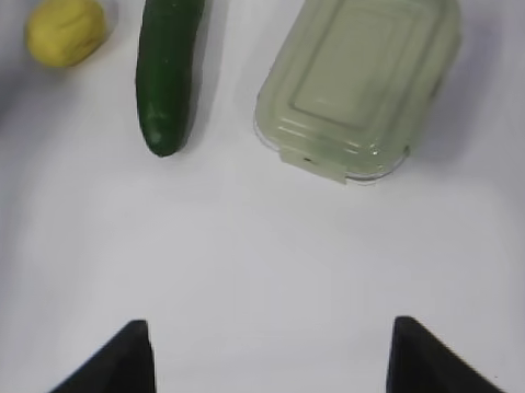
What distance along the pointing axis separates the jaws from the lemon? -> 34.1 centimetres from the fingertips.
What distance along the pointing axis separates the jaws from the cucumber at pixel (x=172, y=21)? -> 32.8 centimetres from the fingertips.
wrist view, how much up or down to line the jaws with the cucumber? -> 5.7 centimetres up relative to the gripper axis.
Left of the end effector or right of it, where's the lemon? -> I'm going with left.
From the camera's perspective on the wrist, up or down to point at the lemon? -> Up in the wrist-cam view.
